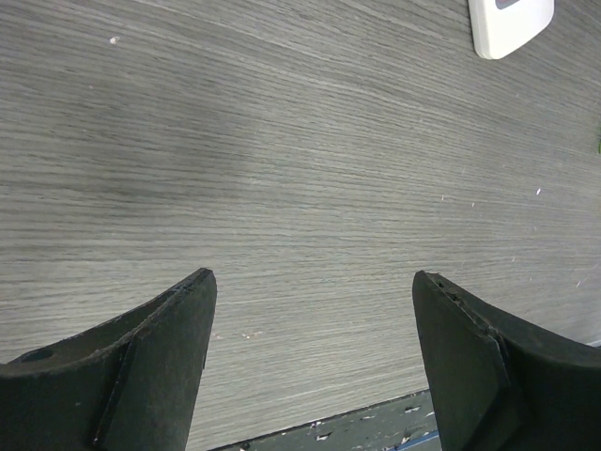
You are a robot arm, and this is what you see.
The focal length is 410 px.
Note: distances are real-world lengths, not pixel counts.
Measure the spot at (265, 331) to the spot at (319, 375), straight line. Tell me briefly.
Roughly 2.6 inches.
Estimate the distance from the camera to the spot at (382, 82). Tell me briefly.
Estimated at 8.1 inches.
How much distance separates the camera from the spot at (319, 375)? Tell me briefly.
That's 10.8 inches.
Along the optical axis, what's the offset from the spot at (265, 331) to the spot at (363, 318)? Tell me briefly.
By about 1.5 inches.
How far from the camera would you say the spot at (127, 297) is? Tell me briefly.
It's 7.4 inches away.
Distance, the spot at (441, 113) to the spot at (382, 82)? Tell me briefly.
They're about 2.0 inches apart.
Checking: how far is the spot at (363, 318) from the spot at (127, 297)? Tell me briefly.
About 5.9 inches.
What's the camera depth reading for the spot at (441, 113)? Tell me briefly.
About 9.3 inches.
